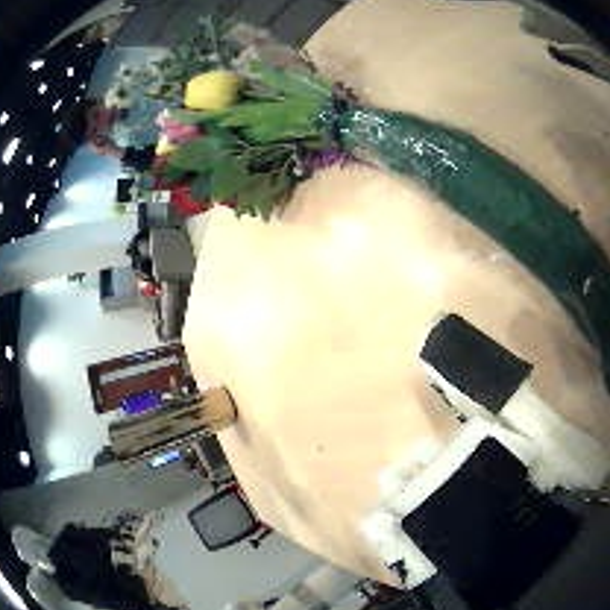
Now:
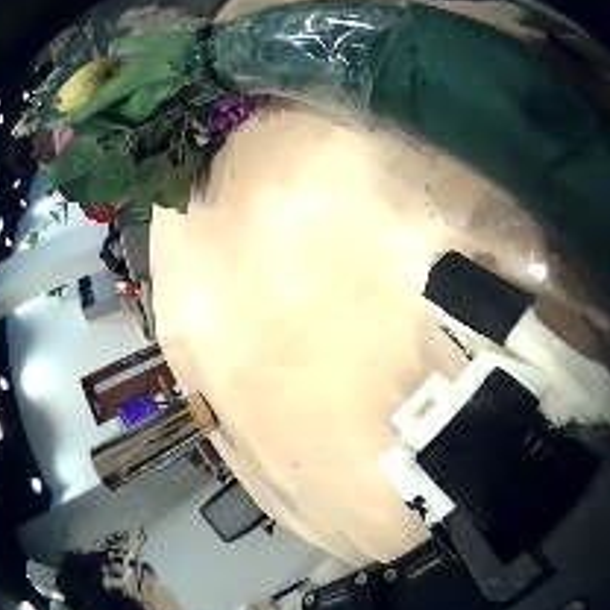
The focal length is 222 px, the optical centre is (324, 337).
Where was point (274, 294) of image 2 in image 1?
[336, 297]
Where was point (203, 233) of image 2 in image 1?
[273, 244]
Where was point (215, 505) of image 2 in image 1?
[204, 512]
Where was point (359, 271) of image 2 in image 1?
[406, 284]
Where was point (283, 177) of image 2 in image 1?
[357, 215]
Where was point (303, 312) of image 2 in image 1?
[359, 311]
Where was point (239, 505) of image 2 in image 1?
[228, 515]
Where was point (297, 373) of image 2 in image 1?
[344, 360]
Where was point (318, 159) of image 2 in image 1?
[386, 209]
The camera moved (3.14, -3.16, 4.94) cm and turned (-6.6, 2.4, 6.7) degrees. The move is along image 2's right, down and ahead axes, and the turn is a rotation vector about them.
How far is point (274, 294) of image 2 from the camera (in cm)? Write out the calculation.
Match in image 1: (336, 297)
Lens distortion: small
Corrected for the turn = (336, 297) rotated by (6.6, -2.4, -6.7) degrees = (321, 269)
Shift in x = 321 - 274 = 47 px
Pixels from centre = 321 - 324 = -3 px
Depth = (focal length * move right - pixels from centre * move ahead) / shift = (222 * 3.14 - (-3) * 4.94) / 47 = (697.08 - (-14.82)) / 47 = 711.9 / 47 = 15.1 cm
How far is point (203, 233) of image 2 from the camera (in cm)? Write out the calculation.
Match in image 1: (273, 244)
Lens distortion: too large to triangulate
Depth ≈ 19.1 cm
